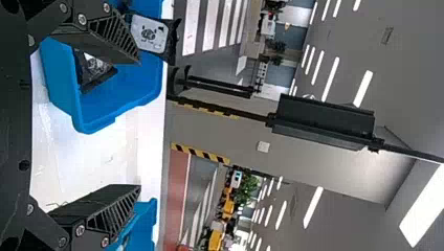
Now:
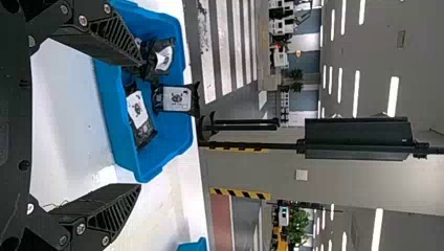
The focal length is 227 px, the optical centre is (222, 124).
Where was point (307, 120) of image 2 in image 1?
[283, 95]
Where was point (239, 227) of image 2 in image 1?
[193, 183]
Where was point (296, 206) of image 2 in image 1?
[250, 172]
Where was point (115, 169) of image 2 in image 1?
[49, 109]
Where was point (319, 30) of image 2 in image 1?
[313, 7]
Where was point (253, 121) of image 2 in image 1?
[228, 85]
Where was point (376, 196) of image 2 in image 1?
[323, 177]
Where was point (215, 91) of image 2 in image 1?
[195, 44]
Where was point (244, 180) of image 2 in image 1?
[207, 141]
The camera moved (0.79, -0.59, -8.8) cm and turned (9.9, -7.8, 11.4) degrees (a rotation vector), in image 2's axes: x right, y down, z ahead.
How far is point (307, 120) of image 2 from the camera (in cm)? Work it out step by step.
Same point in image 1: (283, 95)
Lens distortion: small
Corrected for the turn = (283, 95) rotated by (-9.9, 7.8, -11.4) degrees = (313, 119)
Disparity in x = 313 - 307 = 6 px, too small to triangulate
Depth by eye ≈ 184.0 cm
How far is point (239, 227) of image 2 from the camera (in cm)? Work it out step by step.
Same point in image 1: (193, 183)
Lens distortion: small
Corrected for the turn = (193, 183) rotated by (-9.9, 7.8, -11.4) degrees = (240, 229)
Disparity in y = 229 - 227 = 2 px, too small to triangulate
Depth by eye ≈ 457.9 cm
